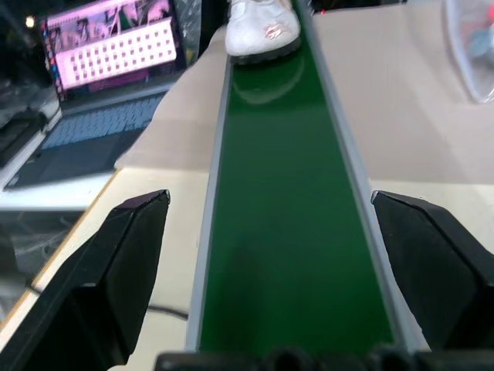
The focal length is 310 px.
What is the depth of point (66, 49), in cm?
69.9
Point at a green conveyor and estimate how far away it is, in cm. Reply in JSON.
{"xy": [292, 281], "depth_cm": 13.2}
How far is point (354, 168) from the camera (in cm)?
17.3
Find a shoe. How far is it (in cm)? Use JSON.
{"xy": [263, 28], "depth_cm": 27.9}
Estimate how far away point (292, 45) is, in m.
0.298
